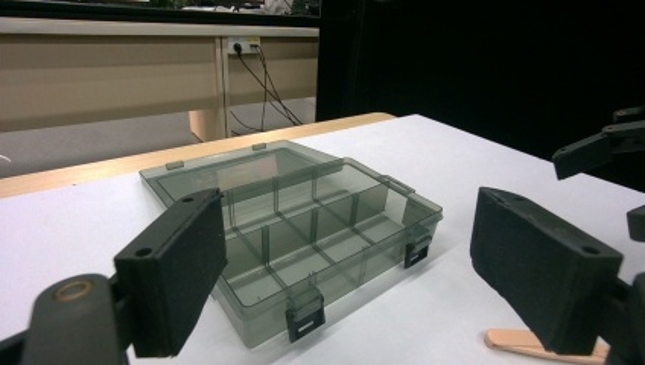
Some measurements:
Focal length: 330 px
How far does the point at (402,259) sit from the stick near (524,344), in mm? approx 103 mm
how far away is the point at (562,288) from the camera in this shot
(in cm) I'd estimate 6.8 cm.
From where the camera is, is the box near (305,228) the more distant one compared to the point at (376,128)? No.
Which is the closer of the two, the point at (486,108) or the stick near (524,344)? Going with the stick near (524,344).
